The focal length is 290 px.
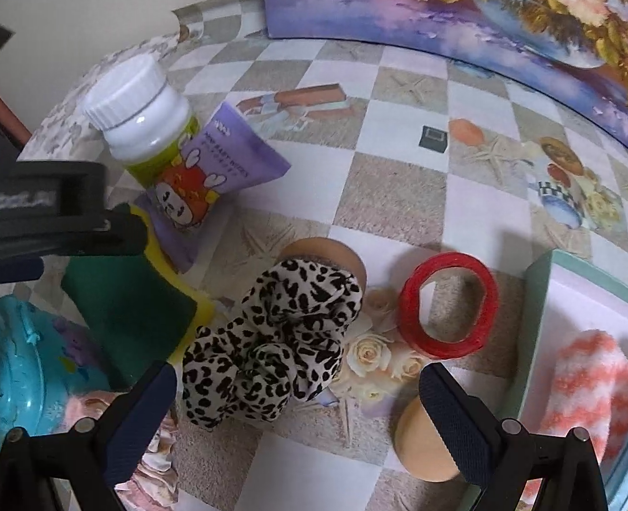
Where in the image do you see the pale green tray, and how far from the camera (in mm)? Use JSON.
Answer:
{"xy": [542, 323], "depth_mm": 106}

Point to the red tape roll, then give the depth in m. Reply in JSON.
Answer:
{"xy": [451, 304], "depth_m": 0.146}

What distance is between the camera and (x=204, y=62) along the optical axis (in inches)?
11.07

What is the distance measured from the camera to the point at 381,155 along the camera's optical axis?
0.620 ft

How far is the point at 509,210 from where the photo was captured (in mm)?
163

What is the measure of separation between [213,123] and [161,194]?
2.10 inches

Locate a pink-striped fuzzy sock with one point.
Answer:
[594, 385]

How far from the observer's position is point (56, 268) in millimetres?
189

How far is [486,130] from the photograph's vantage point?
0.191 meters

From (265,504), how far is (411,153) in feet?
0.773

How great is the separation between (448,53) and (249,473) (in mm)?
393

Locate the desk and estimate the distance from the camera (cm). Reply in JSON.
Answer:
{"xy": [385, 190], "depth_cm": 17.8}

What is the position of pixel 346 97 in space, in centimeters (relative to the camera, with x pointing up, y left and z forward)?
(13.1, -2.8, 21.7)

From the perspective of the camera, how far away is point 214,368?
0.103 meters

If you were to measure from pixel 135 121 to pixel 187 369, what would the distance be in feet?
0.416

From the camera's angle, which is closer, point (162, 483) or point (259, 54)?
point (162, 483)

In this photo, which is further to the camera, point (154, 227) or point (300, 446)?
point (154, 227)

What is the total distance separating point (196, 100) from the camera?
0.245 metres

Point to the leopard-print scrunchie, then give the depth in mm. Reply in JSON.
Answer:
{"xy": [276, 347], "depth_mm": 119}

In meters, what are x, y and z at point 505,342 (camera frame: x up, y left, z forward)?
(-0.046, -0.109, 0.134)

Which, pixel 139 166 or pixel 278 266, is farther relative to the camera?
pixel 139 166

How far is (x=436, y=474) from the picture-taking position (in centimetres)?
10.2
